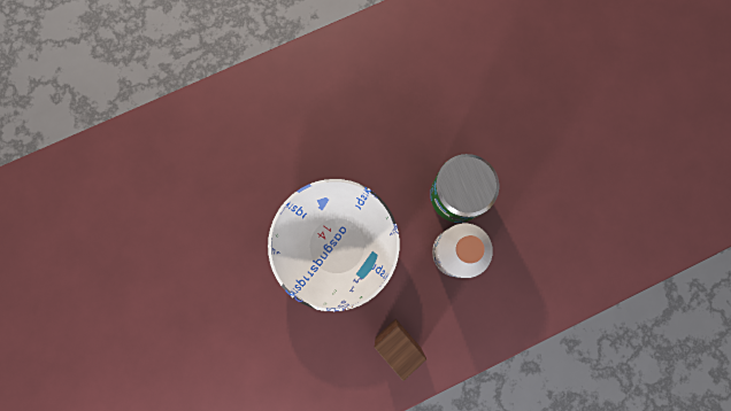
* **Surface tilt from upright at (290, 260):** 39 deg
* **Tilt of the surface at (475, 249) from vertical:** 90 deg
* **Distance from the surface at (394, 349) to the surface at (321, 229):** 20 cm
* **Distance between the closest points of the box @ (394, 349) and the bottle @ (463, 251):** 8 cm
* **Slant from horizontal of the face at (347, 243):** 0 deg
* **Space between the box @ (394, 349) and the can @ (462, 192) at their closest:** 14 cm
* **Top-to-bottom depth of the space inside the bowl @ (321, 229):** 6 cm
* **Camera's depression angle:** 84 deg
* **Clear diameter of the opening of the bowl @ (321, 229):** 15 cm
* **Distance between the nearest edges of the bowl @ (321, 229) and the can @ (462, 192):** 6 cm
